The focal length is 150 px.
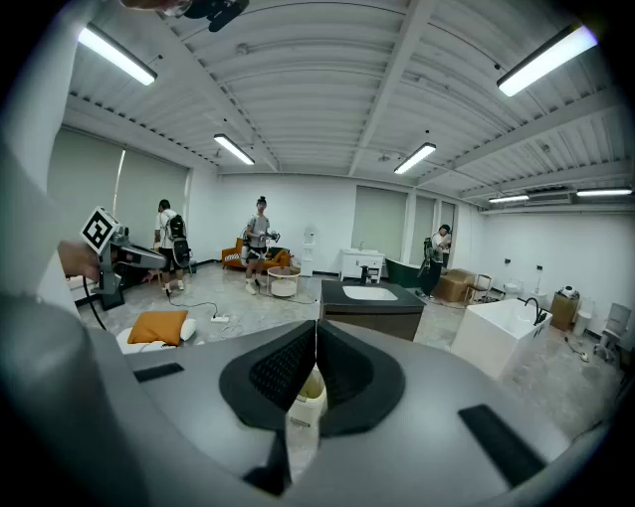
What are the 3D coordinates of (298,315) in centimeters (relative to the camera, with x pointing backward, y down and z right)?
(-207.4, 89.5, -27.9)

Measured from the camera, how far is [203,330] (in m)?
1.392

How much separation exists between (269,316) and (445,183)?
5.203m

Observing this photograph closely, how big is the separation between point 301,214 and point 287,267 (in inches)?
63.13

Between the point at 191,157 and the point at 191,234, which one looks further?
the point at 191,234

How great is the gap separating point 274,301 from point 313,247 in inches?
70.74

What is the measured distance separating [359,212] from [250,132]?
10.386 ft

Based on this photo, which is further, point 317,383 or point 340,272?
point 340,272

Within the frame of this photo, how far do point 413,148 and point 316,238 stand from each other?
299.5cm

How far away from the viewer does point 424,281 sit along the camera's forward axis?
2.947 metres

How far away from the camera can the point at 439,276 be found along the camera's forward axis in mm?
2704

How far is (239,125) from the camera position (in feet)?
5.788

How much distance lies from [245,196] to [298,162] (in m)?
1.790

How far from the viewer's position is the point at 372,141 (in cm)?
221.8

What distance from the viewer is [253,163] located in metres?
2.882

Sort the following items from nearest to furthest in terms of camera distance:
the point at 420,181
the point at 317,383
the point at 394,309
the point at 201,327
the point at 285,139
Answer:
the point at 317,383
the point at 394,309
the point at 201,327
the point at 285,139
the point at 420,181

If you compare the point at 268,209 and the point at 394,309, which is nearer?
the point at 394,309

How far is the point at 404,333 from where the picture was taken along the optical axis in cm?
102.9

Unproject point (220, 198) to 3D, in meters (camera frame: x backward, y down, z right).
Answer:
(-3.993, -1.673, -2.975)

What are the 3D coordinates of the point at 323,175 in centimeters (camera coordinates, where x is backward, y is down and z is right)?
(-382.4, -213.3, 17.5)

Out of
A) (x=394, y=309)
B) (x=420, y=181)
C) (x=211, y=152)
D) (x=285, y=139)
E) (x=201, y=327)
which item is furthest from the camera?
(x=420, y=181)

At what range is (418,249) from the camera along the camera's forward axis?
399.7 cm

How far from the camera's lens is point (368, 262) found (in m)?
3.546
